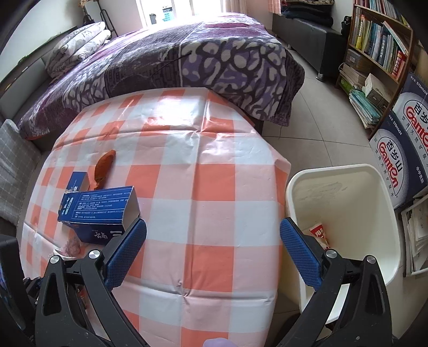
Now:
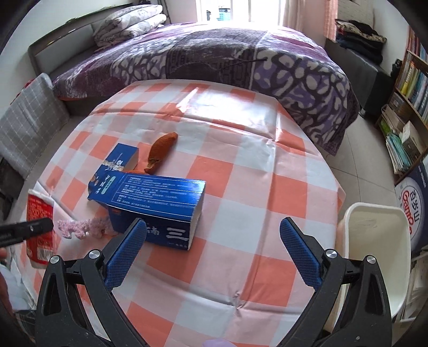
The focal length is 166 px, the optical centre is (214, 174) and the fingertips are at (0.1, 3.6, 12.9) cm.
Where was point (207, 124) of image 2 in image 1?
[137, 134]
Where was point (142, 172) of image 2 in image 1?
[91, 190]
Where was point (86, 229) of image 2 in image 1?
[68, 250]
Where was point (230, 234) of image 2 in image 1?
[163, 229]
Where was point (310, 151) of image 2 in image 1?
[241, 130]
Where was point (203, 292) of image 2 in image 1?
[152, 284]
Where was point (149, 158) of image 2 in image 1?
[95, 178]
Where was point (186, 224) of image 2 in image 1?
[120, 226]
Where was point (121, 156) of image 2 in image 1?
[76, 182]
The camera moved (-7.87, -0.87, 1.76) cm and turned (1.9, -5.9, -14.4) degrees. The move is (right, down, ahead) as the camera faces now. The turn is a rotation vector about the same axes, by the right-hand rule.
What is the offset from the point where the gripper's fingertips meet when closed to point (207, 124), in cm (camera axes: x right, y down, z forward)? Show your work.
In image 1: (137, 134)
Lens distortion: too large to triangulate
Estimated depth ≈ 27.2 cm
Right of the camera ≈ -1.2 cm
Down from the camera ≈ -8.5 cm
From the fingertips = (right, down, depth) - fingertips = (-1.2, -8.5, 27.2) - (0.1, 3.6, 12.9) = (-1.3, -12.1, 14.3) cm
Between the fingers? no
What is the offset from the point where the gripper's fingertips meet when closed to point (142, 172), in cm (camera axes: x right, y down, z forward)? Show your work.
In image 1: (91, 190)
Lens distortion: too large to triangulate
Estimated depth ≈ 22.3 cm
Right of the camera ≈ -10.3 cm
Down from the camera ≈ -0.3 cm
From the fingertips = (right, down, depth) - fingertips = (-10.3, -0.3, 22.3) - (0.1, 3.6, 12.9) = (-10.4, -3.9, 9.4) cm
Between the fingers? no
